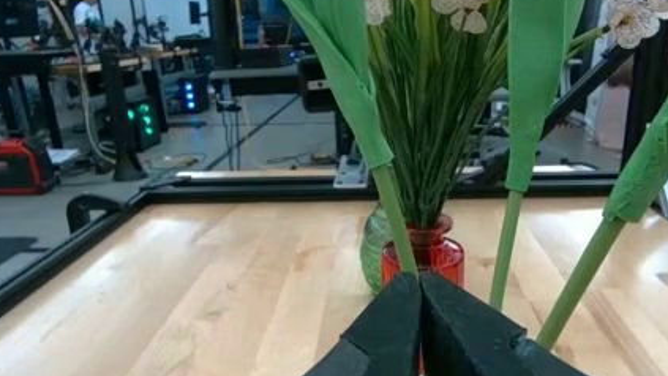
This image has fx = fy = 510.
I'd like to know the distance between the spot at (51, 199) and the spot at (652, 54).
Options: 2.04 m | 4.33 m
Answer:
4.33 m
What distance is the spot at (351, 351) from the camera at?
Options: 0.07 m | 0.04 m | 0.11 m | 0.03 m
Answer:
0.07 m
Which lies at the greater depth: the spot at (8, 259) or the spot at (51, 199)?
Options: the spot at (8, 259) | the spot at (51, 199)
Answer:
the spot at (51, 199)
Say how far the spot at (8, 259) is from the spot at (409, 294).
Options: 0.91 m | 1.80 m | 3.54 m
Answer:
3.54 m
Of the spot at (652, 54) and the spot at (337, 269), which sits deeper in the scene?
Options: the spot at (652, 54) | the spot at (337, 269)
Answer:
the spot at (652, 54)
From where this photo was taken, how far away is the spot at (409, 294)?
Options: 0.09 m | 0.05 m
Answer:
0.09 m
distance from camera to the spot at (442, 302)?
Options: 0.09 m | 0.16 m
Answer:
0.09 m
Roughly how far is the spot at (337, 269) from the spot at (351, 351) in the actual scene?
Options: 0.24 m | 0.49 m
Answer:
0.49 m
